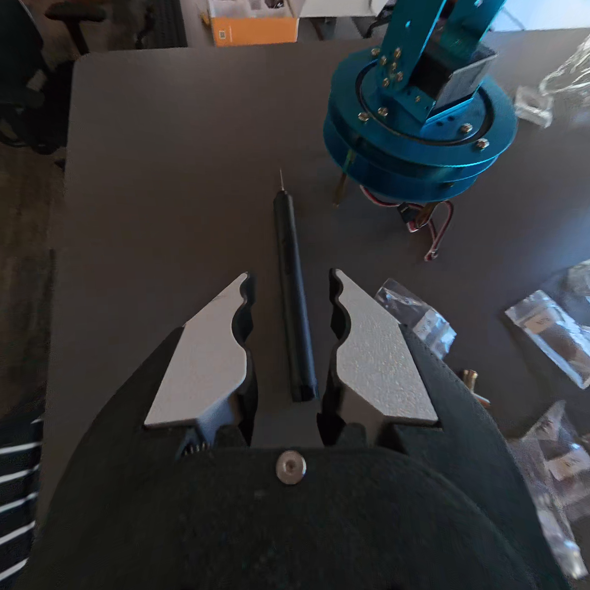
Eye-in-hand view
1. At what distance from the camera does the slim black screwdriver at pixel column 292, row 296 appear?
16.8 cm
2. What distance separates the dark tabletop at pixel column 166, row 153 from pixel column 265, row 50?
19.4 cm
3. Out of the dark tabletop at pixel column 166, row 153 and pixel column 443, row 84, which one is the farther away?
the dark tabletop at pixel column 166, row 153
